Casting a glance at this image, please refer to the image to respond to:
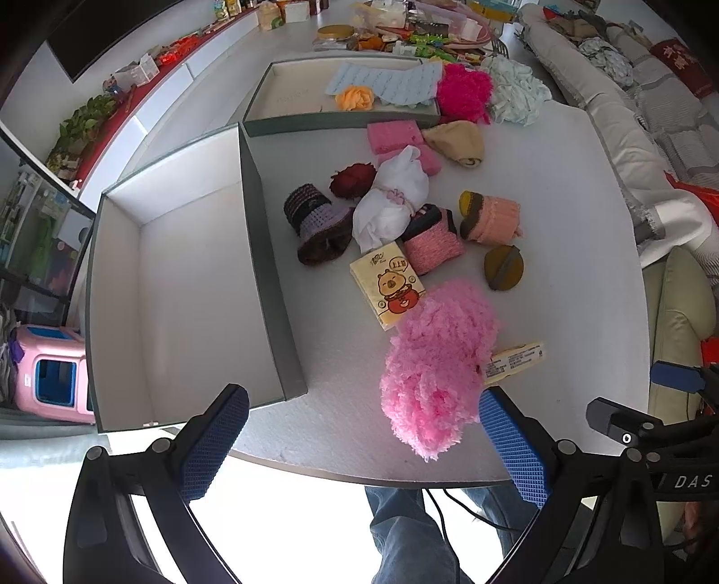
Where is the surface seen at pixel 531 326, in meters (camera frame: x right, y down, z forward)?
(0.208, 0.023, 0.296)

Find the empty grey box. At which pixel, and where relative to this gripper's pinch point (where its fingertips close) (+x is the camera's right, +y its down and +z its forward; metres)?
[188, 288], offset (-0.213, -0.059, 0.164)

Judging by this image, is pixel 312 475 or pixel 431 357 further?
pixel 312 475

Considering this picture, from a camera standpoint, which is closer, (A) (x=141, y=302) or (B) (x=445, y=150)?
(A) (x=141, y=302)

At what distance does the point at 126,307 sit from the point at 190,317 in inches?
3.65

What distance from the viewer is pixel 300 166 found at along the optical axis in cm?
34.3

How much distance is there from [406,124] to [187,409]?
1.577 ft

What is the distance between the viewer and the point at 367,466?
0.847 feet

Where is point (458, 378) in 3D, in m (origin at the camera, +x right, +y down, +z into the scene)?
(0.074, 0.054, 0.199)

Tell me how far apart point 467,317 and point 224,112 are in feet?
5.317

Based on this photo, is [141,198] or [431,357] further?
[141,198]

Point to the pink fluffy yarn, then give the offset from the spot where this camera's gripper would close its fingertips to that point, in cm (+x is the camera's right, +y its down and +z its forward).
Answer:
(438, 364), offset (5.9, 0.9, 7.5)

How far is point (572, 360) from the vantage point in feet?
0.939

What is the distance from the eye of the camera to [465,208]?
0.294 m

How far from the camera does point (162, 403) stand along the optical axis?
25.8 centimetres

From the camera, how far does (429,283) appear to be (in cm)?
30.6

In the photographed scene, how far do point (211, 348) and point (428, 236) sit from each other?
27.1 centimetres

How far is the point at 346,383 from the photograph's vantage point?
11.00 inches

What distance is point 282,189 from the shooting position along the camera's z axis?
333 millimetres
